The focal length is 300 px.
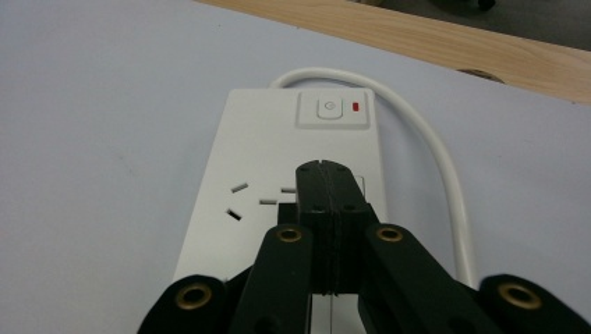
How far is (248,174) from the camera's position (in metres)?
0.145

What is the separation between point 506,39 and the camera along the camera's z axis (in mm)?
266

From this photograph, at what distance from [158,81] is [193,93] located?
36mm

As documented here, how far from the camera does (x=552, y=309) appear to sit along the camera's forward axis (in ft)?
0.170

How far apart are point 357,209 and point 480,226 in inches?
4.11

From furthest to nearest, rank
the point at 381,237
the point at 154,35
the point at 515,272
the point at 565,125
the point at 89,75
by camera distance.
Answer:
the point at 154,35 → the point at 89,75 → the point at 565,125 → the point at 515,272 → the point at 381,237

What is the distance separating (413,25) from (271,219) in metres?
0.255

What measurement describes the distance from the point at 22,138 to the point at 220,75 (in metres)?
0.144

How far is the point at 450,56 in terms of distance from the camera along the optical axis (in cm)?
25.8

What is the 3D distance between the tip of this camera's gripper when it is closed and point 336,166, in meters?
0.010

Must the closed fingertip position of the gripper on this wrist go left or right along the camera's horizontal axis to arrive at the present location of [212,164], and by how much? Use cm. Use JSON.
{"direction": "left", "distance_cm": 5.0}

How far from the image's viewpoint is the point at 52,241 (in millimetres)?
161

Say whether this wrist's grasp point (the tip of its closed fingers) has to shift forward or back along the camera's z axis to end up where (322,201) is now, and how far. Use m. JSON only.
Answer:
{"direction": "back", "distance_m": 0.029}

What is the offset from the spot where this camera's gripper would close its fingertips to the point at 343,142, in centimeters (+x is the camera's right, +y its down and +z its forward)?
(1.6, -1.9, 4.0)

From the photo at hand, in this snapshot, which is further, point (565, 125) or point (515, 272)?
point (565, 125)

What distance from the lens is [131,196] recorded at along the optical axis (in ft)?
0.572

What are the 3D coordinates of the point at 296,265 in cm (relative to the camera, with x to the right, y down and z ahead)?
(0.0, 2.0, 6.2)

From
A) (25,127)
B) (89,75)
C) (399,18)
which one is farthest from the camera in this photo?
(399,18)

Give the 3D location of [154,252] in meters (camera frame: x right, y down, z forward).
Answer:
(-0.072, 0.044, 0.153)

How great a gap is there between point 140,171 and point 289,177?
0.101 m

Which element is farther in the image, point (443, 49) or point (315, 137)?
point (443, 49)

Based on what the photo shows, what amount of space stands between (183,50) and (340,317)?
0.241 m

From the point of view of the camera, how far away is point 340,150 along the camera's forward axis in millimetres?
149

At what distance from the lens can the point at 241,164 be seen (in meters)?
0.149

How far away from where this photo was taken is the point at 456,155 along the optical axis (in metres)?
0.174

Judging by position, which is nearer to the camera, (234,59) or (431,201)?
(431,201)

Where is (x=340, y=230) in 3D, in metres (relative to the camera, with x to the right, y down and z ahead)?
(0.012, 0.016, 0.078)
